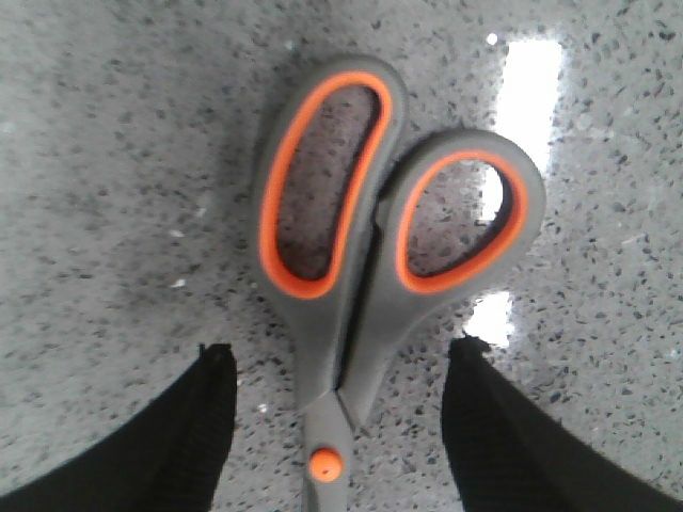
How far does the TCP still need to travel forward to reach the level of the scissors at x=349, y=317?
Close to 4.0cm.
